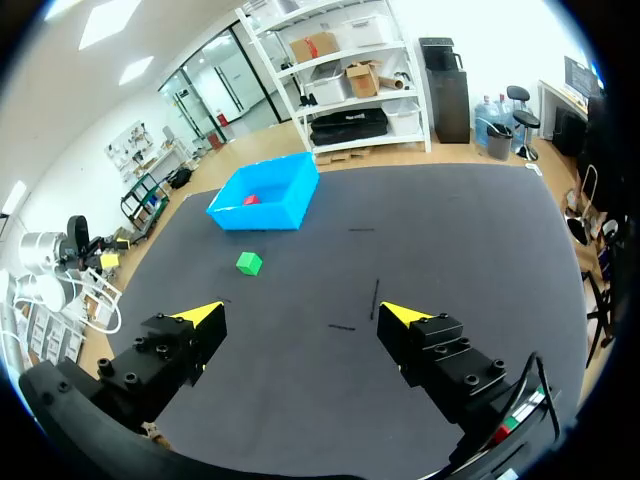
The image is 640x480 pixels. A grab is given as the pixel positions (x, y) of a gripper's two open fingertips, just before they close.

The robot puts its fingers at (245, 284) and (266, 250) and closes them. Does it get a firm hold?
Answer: Yes

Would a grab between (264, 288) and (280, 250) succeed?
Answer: No

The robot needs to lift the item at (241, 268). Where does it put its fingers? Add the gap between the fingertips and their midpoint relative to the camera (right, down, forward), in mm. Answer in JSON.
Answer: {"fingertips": [[244, 279], [257, 253]], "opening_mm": 58, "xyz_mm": [-105, 61, 375]}

